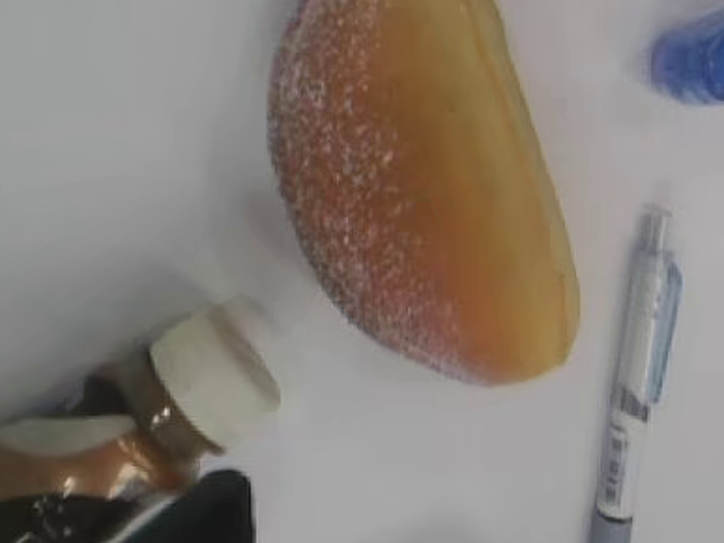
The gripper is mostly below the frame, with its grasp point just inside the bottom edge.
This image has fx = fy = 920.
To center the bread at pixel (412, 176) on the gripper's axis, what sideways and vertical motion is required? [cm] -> Aligning the claw with the bread at pixel (412, 176) in the end effector's frame takes 1.9 cm left and 2.6 cm up.
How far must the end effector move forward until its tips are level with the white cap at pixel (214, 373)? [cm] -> 9.6 cm or so.
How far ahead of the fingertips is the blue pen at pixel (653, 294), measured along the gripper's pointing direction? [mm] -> 152 mm or so.
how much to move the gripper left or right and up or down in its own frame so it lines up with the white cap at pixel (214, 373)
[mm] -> It's 69 mm left and 24 mm down in the gripper's frame.
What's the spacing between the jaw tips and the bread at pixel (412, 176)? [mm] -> Approximately 95 mm.
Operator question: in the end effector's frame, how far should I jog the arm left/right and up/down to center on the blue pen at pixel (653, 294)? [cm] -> To center the blue pen at pixel (653, 294) on the tool axis, the gripper moves 4.5 cm right and 2.5 cm down.
